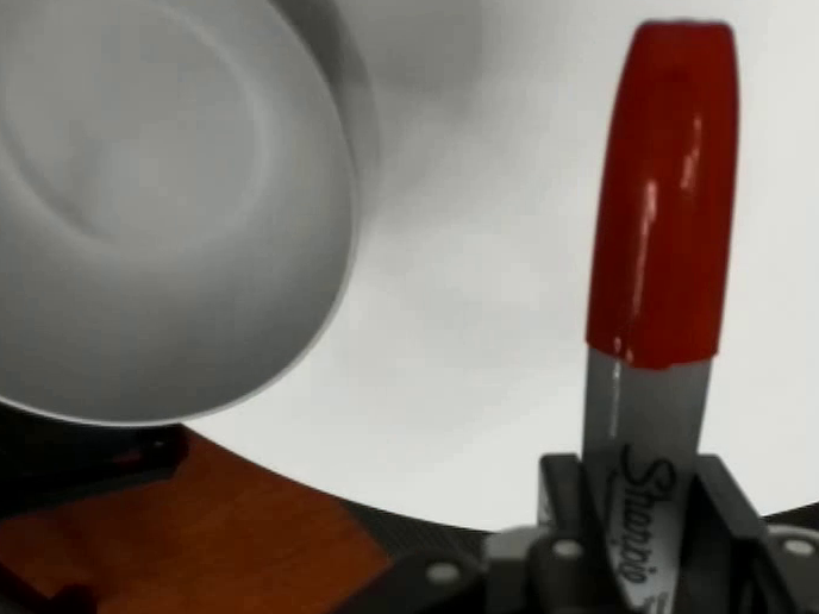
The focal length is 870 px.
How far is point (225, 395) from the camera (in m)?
0.32
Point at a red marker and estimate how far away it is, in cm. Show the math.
Position in the image: (671, 149)
Opposite edges: (588, 320), (719, 334)
Span in the image = √((719 - 588)² + (334 - 320)²) = 132 px
True span ≈ 2.2 cm
Distance from the camera = focal length × true span / span in the image = 870 × 2.2 / 132 = 14.5 cm
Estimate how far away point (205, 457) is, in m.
1.36
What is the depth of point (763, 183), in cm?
34.9
